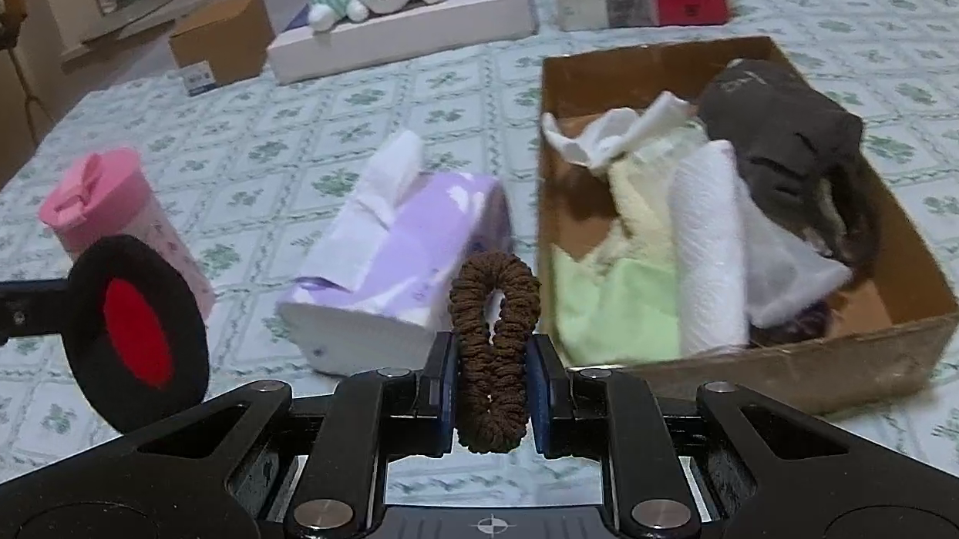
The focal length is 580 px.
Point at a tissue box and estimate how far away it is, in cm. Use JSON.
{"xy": [387, 322], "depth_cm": 28.5}
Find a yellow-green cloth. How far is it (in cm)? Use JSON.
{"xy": [614, 318], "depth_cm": 30.1}
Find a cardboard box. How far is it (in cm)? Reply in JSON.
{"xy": [871, 349], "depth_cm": 21.9}
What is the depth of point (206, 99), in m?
0.77
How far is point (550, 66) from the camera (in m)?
0.50
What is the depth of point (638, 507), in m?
0.06
